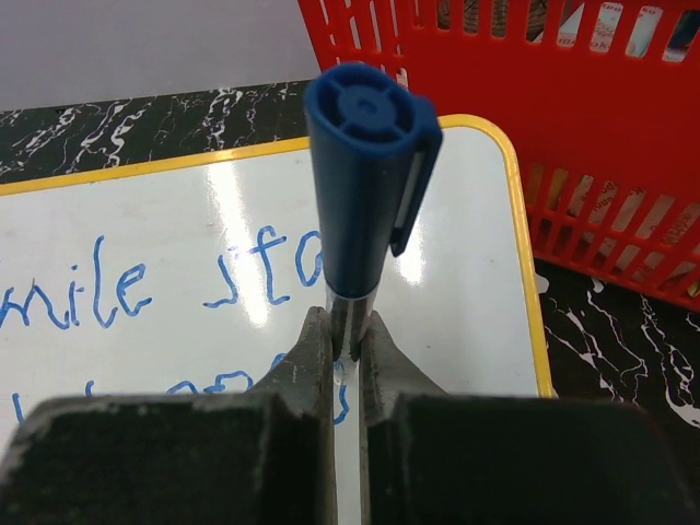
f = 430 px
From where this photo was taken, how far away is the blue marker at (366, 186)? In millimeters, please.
Around 51 millimeters.
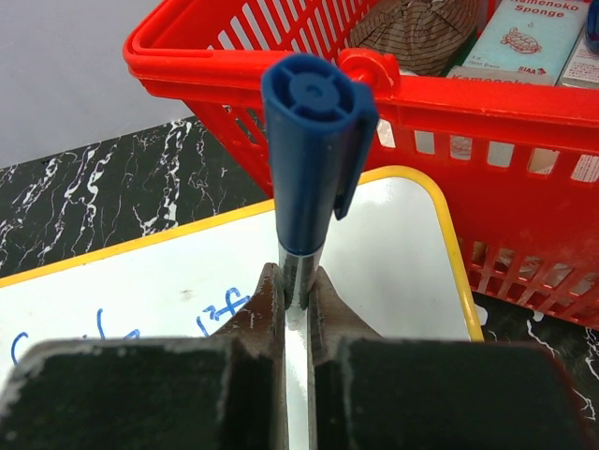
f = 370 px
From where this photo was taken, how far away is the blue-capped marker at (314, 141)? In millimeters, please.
Around 48 millimeters.
